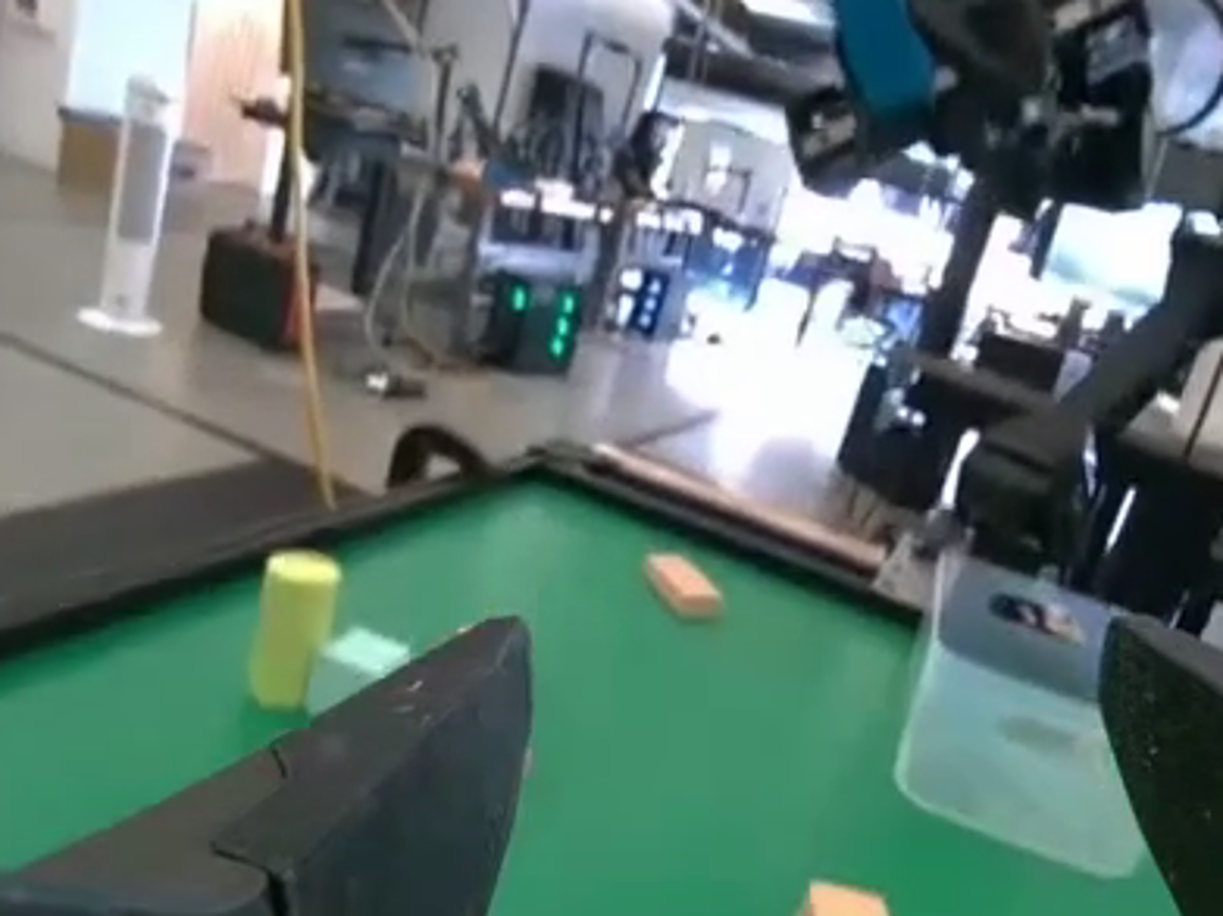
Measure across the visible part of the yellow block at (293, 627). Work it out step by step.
Real span: about 6.6 cm
Edge pixels: (280, 707), (306, 552)
Apparent span = sqrt((306 - 280)^2 + (707 - 552)^2) = 157 px
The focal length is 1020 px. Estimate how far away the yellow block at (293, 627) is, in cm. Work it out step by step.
Distance from the camera = focal length * real span / apparent span = 1020 * 6.6 / 157 = 42.9 cm
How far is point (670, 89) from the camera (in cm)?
468.1
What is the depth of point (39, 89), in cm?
480.4
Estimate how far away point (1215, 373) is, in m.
1.12
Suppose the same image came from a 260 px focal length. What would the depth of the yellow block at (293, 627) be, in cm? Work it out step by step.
Distance from the camera = focal length * real span / apparent span = 260 * 6.6 / 157 = 10.9 cm
